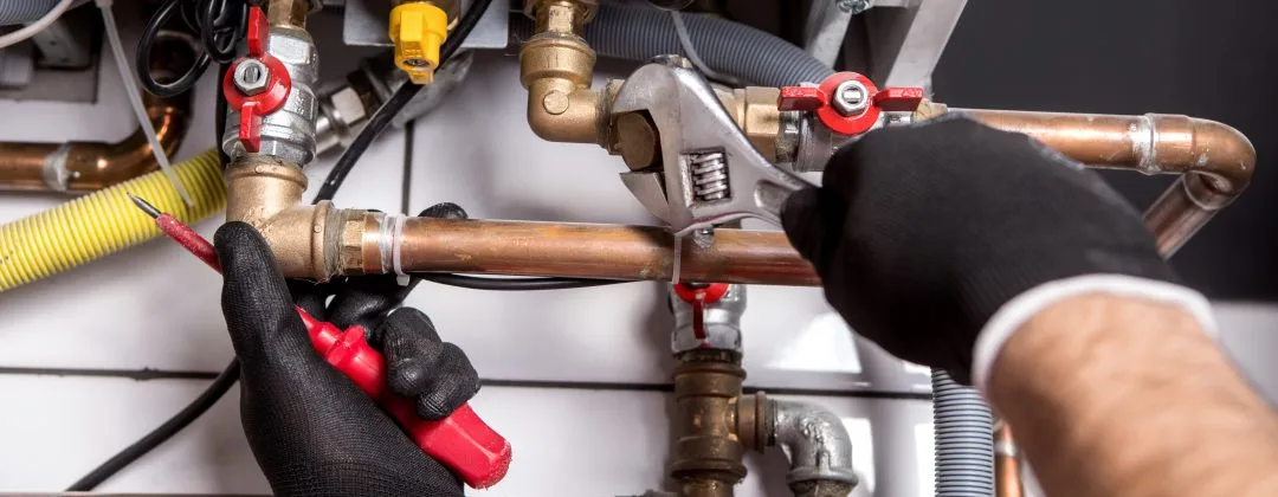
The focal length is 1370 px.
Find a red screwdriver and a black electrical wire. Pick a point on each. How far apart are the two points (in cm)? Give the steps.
Red screwdriver: pixel (369, 378), depth: about 58.4 cm
Black electrical wire: pixel (160, 431), depth: about 67.1 cm
Difference in the image plane: about 12.5 cm
Depth difference = 67.1 - 58.4 = 8.7 cm
Distance = sqrt(difference in the image plane^2 + depth difference^2) = sqrt(12.5^2 + 8.7^2) = 15.2 cm
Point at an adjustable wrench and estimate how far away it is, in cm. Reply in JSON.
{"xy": [699, 155], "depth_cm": 54.9}
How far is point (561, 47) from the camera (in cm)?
61.2
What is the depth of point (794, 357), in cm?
72.1
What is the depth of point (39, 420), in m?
0.68
